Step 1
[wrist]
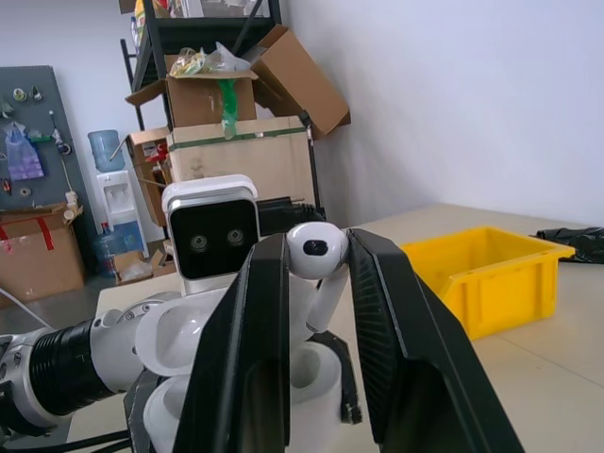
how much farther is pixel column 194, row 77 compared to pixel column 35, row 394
around 0.78 m
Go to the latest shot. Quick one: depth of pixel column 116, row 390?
around 0.24 m
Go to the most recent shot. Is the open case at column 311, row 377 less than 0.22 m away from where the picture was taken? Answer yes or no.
yes
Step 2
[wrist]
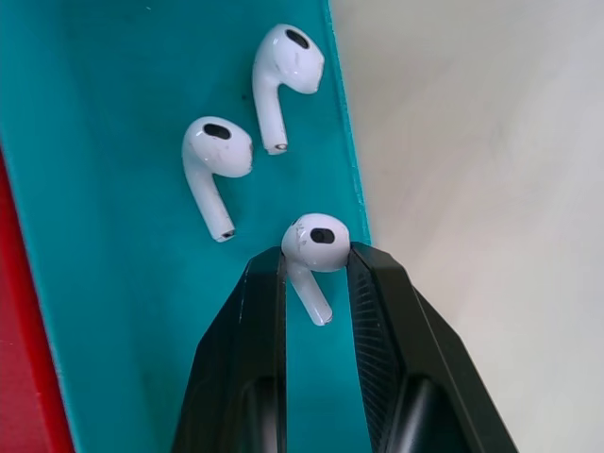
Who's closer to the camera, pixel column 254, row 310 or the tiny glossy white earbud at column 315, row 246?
pixel column 254, row 310
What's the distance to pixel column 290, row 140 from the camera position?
around 0.12 m
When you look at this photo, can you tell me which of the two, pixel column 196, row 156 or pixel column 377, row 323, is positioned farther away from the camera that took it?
pixel column 196, row 156
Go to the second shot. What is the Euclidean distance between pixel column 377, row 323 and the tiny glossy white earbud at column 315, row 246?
around 0.03 m
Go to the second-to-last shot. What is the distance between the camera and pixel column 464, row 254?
around 0.50 m
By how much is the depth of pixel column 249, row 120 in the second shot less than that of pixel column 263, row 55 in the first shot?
0.95 m
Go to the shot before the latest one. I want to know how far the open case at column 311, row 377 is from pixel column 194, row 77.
around 1.06 m
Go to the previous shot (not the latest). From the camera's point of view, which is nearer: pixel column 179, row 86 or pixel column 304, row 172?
pixel column 179, row 86
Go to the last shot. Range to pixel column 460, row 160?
around 0.13 m
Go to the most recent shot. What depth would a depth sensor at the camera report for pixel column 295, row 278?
around 0.10 m
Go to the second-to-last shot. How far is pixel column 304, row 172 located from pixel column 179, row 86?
around 0.44 m
